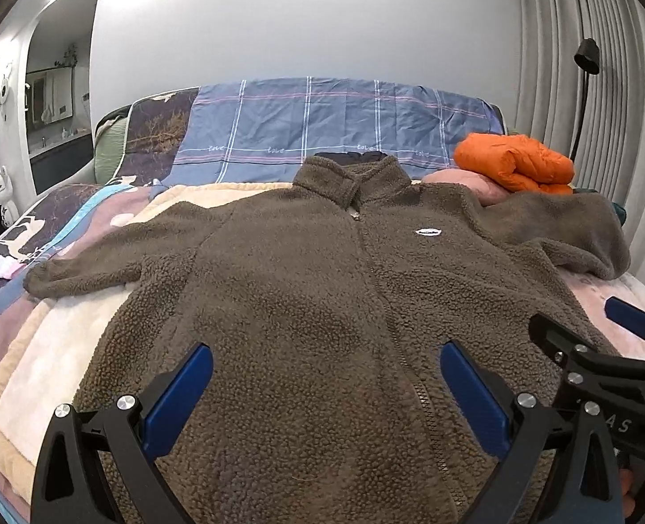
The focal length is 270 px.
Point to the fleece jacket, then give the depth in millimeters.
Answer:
(295,287), 290 millimeters

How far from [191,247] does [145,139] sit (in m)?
1.166

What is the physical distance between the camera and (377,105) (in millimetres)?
1061

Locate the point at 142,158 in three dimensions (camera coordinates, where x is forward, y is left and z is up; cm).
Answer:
(105.3, 87.2, 50.6)

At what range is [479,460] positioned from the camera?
4.64 inches

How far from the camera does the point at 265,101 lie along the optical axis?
1048 millimetres

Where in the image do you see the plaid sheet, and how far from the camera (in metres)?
(332,124), 1.056 metres

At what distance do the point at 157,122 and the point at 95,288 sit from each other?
3.808 ft

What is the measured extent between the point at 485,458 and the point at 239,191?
2.753ft

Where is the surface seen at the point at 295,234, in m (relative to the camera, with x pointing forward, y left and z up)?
(0.395, 0.038, 0.040)

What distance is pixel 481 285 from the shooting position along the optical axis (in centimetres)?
27.0

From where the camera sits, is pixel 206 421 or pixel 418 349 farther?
pixel 418 349

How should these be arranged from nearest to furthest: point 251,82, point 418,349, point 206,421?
1. point 206,421
2. point 418,349
3. point 251,82

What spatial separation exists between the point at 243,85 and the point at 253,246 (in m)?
1.091

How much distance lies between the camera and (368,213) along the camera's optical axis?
1.519ft

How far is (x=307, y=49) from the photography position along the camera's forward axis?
103.6 cm

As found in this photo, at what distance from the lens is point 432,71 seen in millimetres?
1085

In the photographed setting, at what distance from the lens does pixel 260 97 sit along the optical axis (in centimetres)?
104.7
